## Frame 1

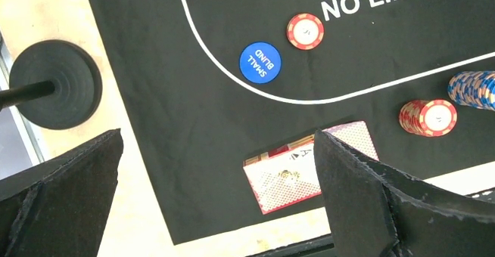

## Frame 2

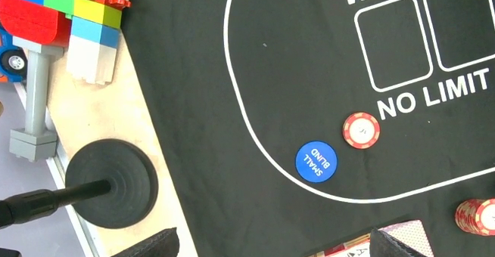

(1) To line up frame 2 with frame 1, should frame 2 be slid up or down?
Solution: up
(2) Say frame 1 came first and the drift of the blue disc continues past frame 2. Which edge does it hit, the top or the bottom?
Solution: the bottom
